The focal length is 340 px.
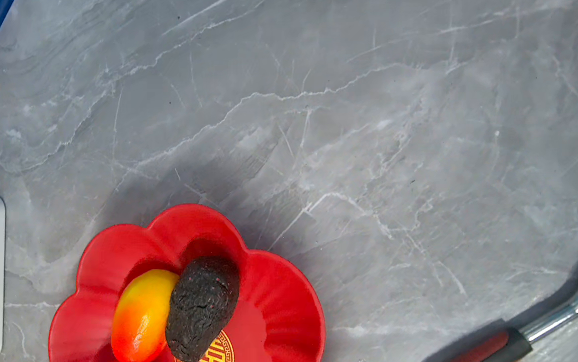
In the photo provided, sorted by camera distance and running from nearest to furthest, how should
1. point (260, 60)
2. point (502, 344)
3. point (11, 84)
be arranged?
point (502, 344), point (260, 60), point (11, 84)

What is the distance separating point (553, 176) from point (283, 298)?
204mm

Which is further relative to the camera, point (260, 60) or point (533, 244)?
point (260, 60)

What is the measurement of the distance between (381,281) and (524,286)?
93 mm

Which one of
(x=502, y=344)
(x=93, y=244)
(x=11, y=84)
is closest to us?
(x=502, y=344)

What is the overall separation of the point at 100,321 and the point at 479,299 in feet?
1.02

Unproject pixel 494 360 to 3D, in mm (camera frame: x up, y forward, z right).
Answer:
(-113, 235, 135)

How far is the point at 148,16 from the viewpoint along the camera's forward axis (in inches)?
13.03

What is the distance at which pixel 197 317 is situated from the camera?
239 millimetres

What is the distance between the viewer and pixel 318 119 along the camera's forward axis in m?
0.29

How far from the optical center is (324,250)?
278 mm

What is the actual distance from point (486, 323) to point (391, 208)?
99mm

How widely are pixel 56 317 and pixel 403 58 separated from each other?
35.2cm

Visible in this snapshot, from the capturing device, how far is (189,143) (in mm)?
310

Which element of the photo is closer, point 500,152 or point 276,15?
point 500,152

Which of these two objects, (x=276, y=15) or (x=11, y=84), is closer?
(x=276, y=15)

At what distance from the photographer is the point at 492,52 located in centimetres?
27.0

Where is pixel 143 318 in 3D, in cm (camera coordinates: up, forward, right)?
(-10.6, 25.6, -12.0)

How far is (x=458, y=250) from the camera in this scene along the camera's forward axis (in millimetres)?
261

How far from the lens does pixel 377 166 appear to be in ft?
0.91

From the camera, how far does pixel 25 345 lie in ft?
1.08

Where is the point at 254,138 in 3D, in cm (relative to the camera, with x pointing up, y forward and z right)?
(3.4, 29.8, -3.2)

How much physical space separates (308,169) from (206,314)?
5.34 inches
